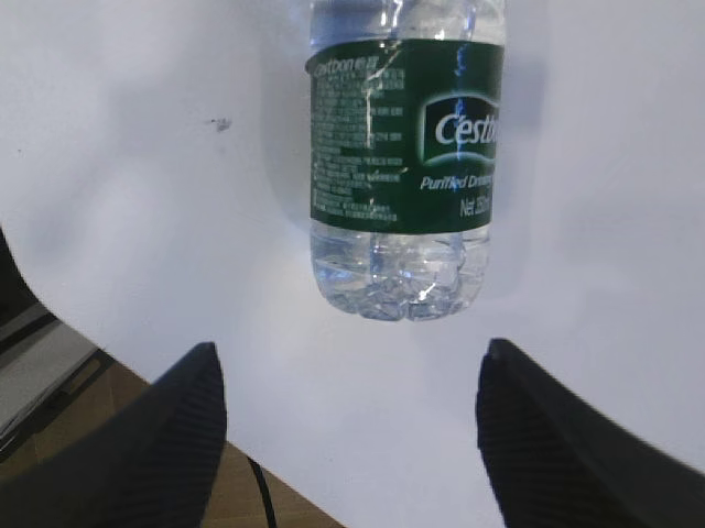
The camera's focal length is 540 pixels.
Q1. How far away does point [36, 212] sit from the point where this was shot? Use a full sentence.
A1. Point [36, 212] has a depth from the camera of 19.8cm.

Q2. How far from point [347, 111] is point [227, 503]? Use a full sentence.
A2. As the crow flies, point [227, 503] to point [347, 111] is 121.7cm.

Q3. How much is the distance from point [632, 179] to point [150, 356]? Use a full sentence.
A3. A straight line from point [632, 179] to point [150, 356] would be 20.9cm long.

